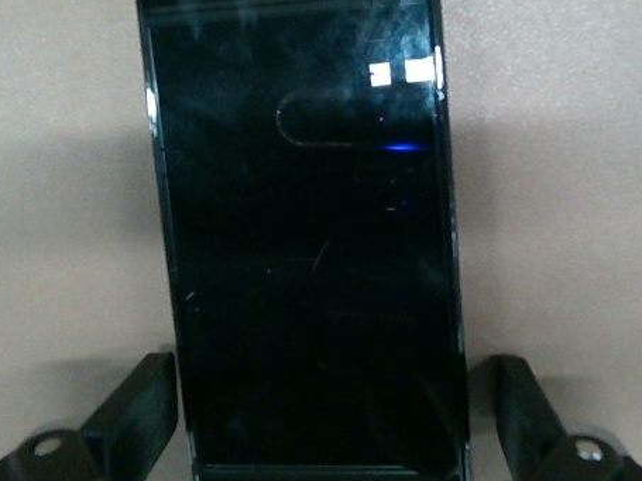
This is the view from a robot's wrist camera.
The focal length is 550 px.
Would you say the phone at (x=294, y=38) is less than 200 mm from the gripper's fingertips?

Yes.

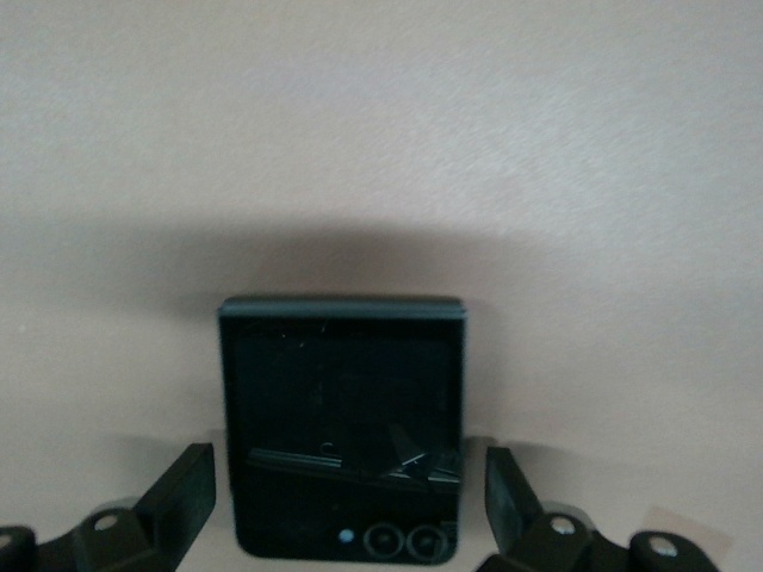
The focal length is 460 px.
Would you say the black flip phone at (x=342, y=387) is less than 20 mm from the gripper's fingertips?

No.

